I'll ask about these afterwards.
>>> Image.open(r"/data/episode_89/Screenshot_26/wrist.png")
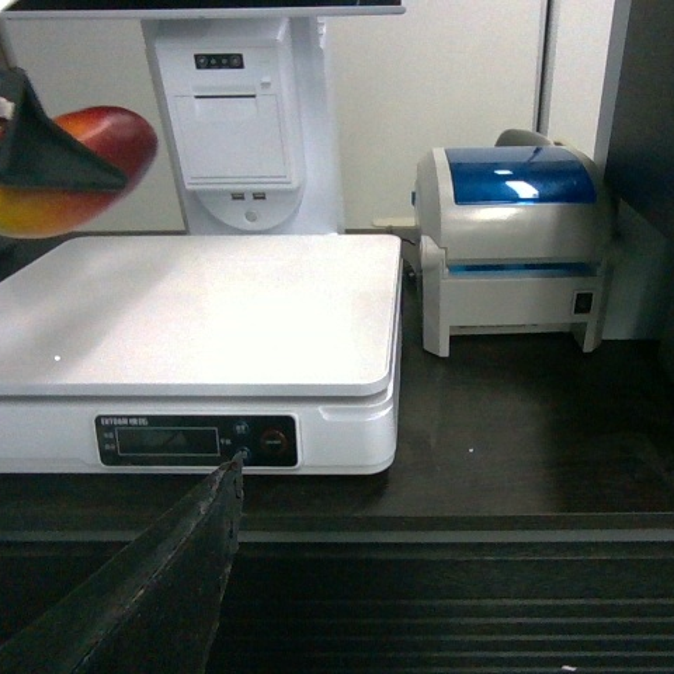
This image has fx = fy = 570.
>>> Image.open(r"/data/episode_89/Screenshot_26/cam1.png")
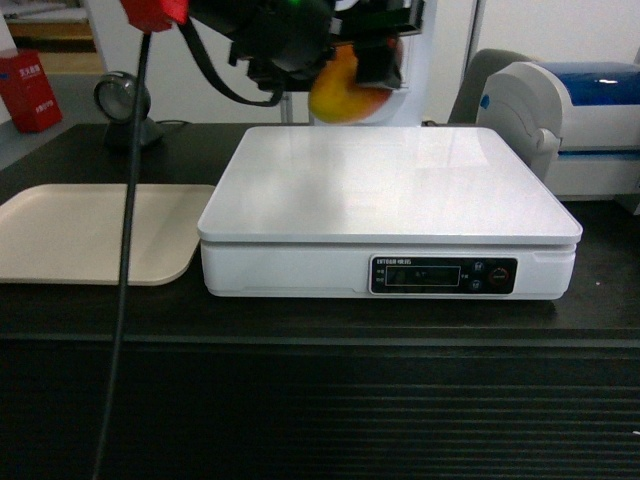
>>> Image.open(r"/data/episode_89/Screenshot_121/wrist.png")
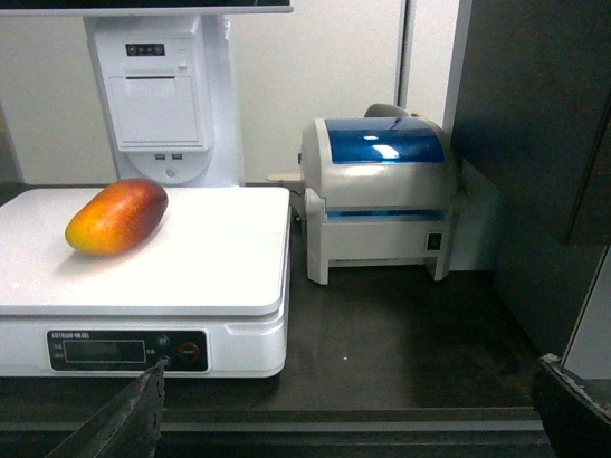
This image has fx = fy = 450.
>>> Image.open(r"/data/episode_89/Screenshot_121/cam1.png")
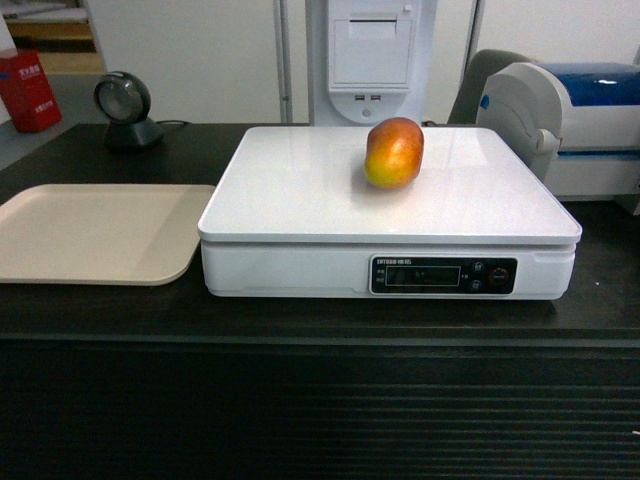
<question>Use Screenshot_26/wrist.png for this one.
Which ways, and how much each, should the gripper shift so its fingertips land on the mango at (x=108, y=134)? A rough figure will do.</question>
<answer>0.20 meters to the left / 0.01 meters up / 0.28 meters forward</answer>
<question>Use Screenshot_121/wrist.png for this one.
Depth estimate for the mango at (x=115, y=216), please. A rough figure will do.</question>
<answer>roughly 0.41 meters</answer>
